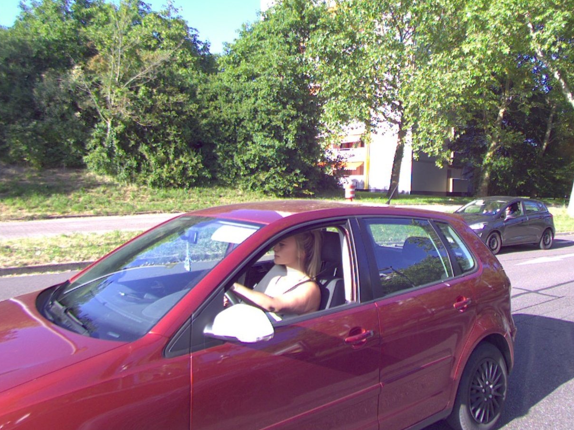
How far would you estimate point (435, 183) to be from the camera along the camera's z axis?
155 ft

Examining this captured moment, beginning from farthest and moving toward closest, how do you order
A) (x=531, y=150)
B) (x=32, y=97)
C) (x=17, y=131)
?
(x=531, y=150) > (x=32, y=97) > (x=17, y=131)

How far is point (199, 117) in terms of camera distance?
2182 cm

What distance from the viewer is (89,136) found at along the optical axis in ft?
64.4

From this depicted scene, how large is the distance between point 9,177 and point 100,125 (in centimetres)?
374

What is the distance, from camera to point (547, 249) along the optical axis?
12.6 m

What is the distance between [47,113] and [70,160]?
2443 millimetres

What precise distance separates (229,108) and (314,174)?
5417 millimetres

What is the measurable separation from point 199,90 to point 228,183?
4.54 m

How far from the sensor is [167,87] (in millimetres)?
22574

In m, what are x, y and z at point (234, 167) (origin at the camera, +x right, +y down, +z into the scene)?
(-2.42, -2.16, 22.09)

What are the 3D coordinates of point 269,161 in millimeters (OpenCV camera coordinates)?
(-792, -2406, 22128)

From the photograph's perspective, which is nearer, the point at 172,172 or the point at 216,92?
the point at 172,172

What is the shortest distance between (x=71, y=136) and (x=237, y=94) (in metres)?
7.66

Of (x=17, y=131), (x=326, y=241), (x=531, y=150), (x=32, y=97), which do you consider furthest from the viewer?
(x=531, y=150)

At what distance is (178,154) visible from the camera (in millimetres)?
21007

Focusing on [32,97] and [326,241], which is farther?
[32,97]

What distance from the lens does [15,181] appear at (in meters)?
17.4

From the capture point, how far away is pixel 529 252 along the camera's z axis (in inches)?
467

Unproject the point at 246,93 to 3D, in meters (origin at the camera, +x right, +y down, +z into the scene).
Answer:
(-1.98, -5.77, 23.10)

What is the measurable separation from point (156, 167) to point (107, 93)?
11.6 ft

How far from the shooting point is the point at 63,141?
19772mm

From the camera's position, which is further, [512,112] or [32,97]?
[512,112]
